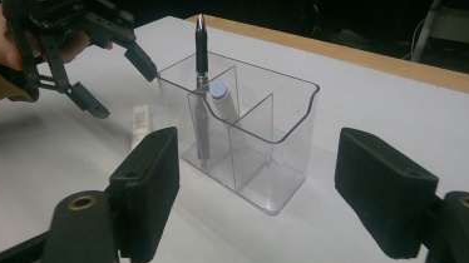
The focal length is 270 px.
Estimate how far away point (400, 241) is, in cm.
7.1
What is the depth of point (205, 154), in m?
0.255
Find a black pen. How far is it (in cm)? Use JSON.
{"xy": [201, 35], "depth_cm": 25.4}
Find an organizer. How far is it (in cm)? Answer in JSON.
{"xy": [252, 149], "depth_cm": 19.8}
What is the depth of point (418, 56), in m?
1.528
